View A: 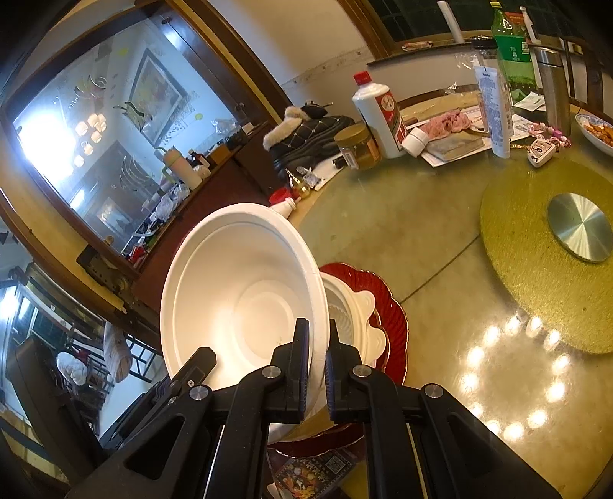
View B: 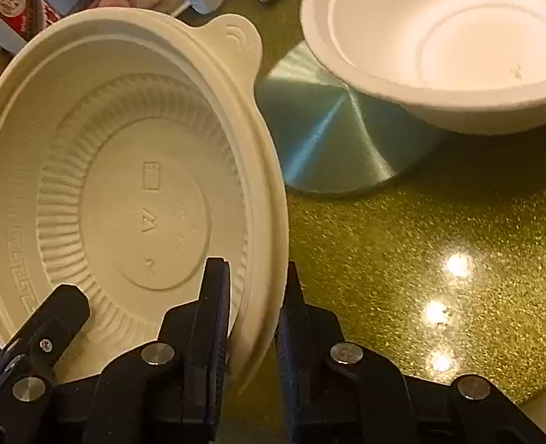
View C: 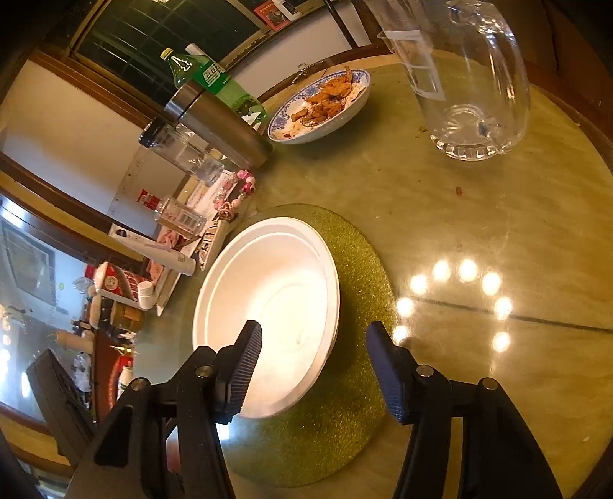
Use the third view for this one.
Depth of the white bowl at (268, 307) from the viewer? 220 mm.
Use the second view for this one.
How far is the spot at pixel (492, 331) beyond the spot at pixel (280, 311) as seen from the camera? 34 mm.
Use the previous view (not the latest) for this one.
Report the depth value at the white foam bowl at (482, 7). 179 mm.
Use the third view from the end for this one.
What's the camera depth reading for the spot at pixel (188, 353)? 165 mm.
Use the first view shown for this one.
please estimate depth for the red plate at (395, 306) 193 mm.
